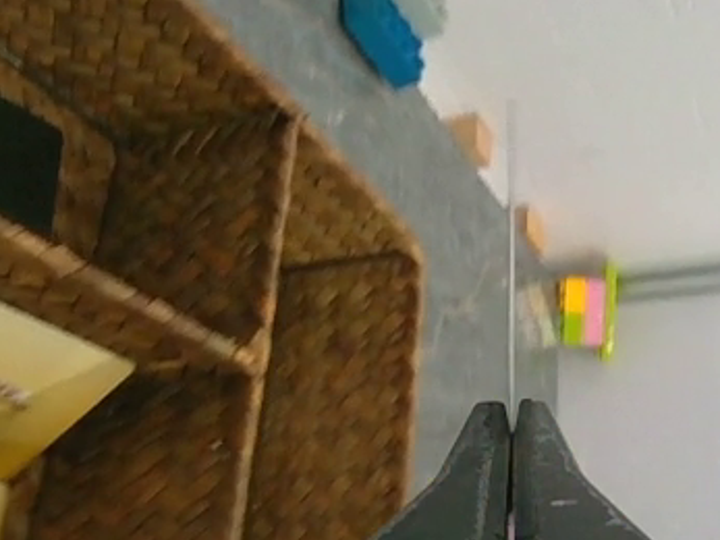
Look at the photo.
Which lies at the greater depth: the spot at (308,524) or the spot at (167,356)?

spot at (308,524)

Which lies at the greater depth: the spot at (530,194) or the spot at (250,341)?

spot at (530,194)

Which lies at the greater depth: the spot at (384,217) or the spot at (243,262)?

spot at (384,217)

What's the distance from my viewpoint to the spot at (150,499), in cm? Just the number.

28.2

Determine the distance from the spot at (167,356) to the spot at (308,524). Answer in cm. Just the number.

13.1

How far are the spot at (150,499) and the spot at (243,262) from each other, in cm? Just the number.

7.9

